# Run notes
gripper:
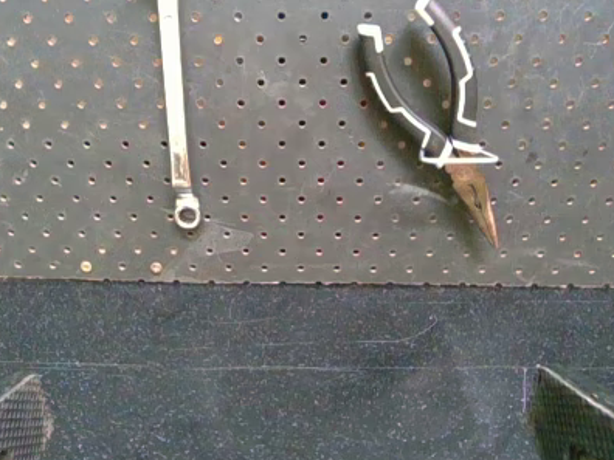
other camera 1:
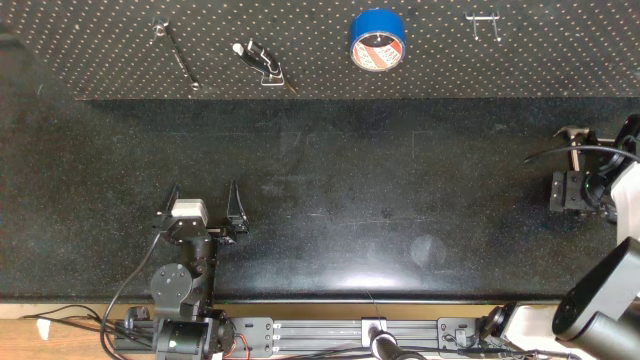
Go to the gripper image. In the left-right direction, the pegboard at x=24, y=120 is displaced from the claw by 7 inches to the left.
